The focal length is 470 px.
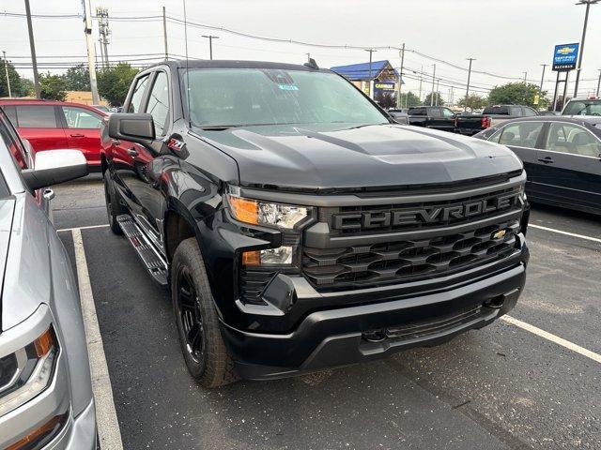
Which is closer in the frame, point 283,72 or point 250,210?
point 250,210

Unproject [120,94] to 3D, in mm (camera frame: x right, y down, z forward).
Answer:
(-22128, -16119, 57844)

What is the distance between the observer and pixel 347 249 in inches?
84.0

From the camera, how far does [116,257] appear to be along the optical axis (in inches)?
205

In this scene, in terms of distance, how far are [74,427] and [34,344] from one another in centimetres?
31

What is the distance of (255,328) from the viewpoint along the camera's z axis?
2.11 metres

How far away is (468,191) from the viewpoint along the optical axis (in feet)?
7.71

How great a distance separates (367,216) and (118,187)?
11.6 feet

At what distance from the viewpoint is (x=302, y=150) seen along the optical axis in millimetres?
2361

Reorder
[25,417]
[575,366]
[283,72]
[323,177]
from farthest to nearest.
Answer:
[283,72] → [575,366] → [323,177] → [25,417]

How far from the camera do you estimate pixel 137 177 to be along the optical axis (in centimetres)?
388

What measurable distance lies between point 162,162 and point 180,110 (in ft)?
1.24

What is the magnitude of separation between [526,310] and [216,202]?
294cm

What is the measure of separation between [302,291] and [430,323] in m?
0.73

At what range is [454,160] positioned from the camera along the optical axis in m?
2.41

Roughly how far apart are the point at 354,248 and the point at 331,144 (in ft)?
2.17

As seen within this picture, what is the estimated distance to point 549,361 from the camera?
312 centimetres

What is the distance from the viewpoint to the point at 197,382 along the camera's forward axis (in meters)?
2.76

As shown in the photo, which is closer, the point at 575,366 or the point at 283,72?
the point at 575,366

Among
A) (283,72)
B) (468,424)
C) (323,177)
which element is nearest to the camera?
(323,177)

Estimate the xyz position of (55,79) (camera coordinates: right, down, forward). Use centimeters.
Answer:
(-2782, -1661, 5347)

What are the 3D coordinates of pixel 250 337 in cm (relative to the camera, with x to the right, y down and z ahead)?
(-23, 51, 212)
